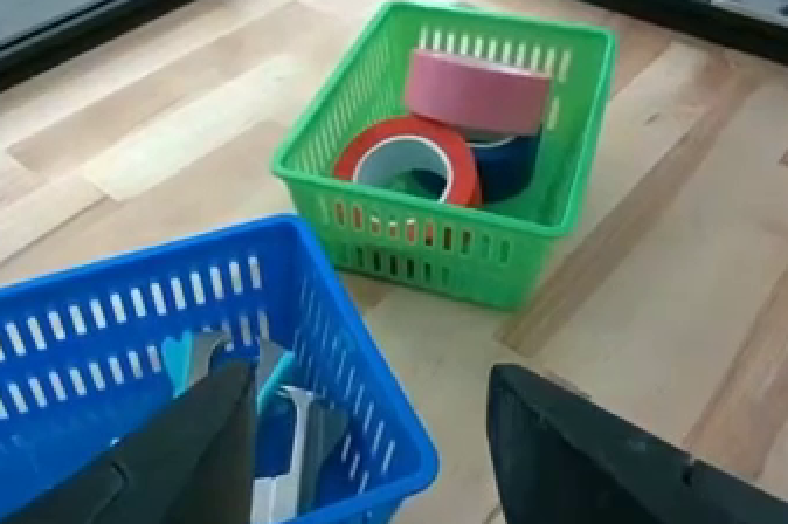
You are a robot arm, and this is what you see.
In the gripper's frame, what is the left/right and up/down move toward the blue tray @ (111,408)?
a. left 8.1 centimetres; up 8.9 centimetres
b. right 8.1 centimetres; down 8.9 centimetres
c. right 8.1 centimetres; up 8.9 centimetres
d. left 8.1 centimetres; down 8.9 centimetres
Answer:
d
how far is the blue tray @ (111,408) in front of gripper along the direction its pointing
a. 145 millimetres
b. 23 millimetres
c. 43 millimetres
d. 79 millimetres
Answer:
a
